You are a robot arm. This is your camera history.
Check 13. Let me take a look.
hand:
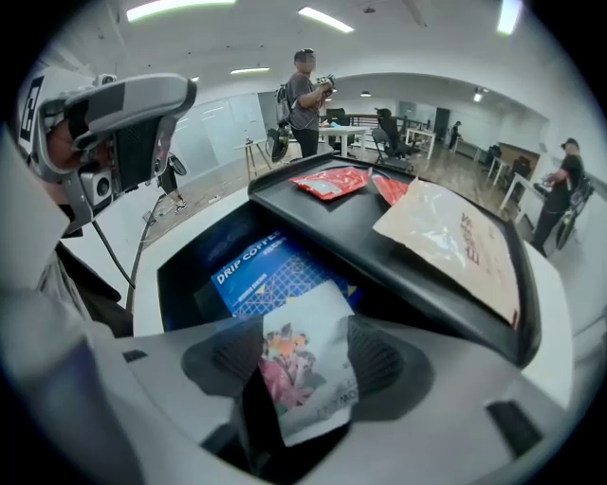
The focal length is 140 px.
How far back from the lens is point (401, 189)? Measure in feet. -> 0.3 ft.
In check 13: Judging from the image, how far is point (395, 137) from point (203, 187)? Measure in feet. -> 13.6 ft.
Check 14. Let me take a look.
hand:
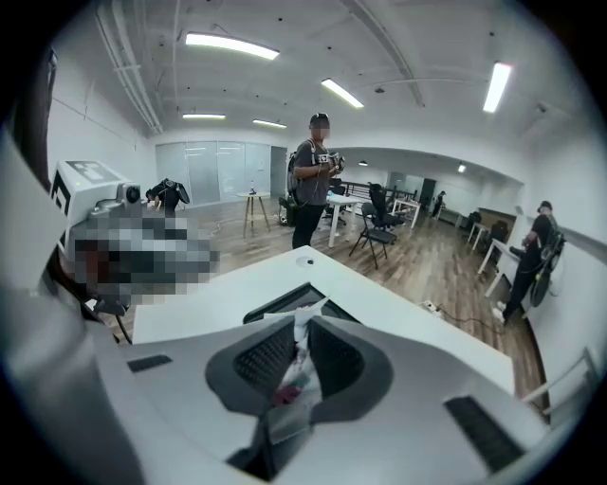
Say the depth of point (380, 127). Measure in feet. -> 9.9 ft.
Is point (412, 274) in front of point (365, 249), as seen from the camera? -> Yes.
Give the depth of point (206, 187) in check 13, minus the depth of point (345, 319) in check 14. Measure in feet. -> 9.0 ft.
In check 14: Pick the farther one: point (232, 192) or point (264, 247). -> Point (232, 192).
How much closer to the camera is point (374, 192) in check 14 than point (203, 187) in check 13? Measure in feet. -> 2.8 ft.
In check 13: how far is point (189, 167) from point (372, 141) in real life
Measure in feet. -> 19.2 ft.
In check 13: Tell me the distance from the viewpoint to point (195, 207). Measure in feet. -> 7.3 ft.
